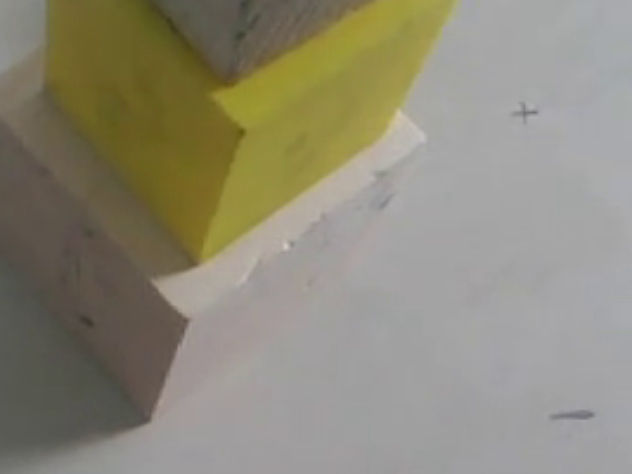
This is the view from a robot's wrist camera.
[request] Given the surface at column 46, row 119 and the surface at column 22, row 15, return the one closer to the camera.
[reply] The surface at column 46, row 119.
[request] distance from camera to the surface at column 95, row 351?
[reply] Approximately 324 mm.
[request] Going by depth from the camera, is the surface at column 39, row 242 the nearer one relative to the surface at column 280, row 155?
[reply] No.
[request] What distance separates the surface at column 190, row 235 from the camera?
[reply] Approximately 258 mm.
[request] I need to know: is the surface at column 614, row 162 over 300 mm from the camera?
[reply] Yes.
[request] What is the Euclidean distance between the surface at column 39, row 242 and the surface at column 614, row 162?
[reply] Approximately 199 mm.
